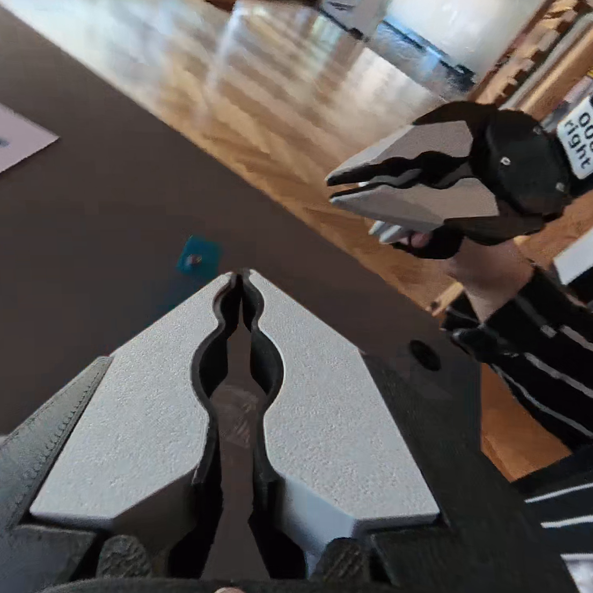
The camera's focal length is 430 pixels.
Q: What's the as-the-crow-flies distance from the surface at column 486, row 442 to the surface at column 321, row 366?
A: 241.1 centimeters
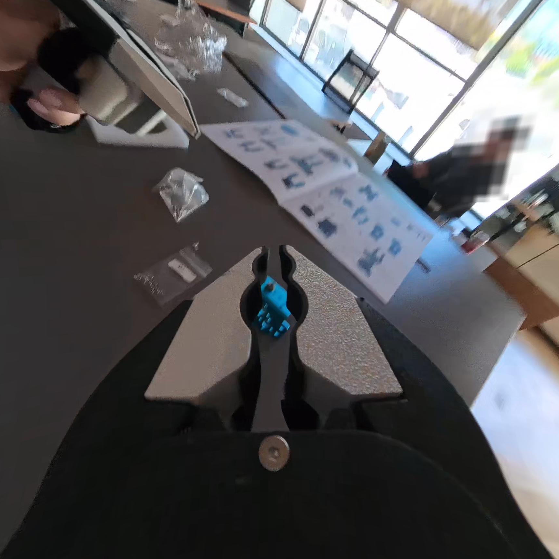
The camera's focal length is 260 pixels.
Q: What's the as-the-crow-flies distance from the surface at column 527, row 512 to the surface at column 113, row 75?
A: 233.1 centimeters
